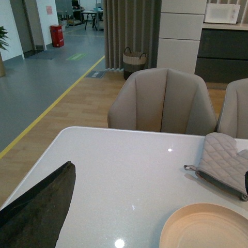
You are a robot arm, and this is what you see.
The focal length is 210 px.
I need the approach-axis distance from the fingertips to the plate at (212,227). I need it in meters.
Around 0.195 meters to go.
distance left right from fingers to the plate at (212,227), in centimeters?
Close to 14.8 centimeters right.
